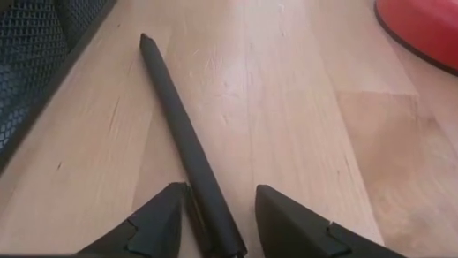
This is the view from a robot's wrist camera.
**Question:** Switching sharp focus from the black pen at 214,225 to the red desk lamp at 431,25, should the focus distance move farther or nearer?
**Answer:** farther

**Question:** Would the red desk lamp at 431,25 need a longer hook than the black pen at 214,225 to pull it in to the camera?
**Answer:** yes

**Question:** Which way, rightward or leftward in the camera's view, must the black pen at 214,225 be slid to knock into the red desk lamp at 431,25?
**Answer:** rightward

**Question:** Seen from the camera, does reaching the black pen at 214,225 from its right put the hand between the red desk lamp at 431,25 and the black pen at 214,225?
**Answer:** yes

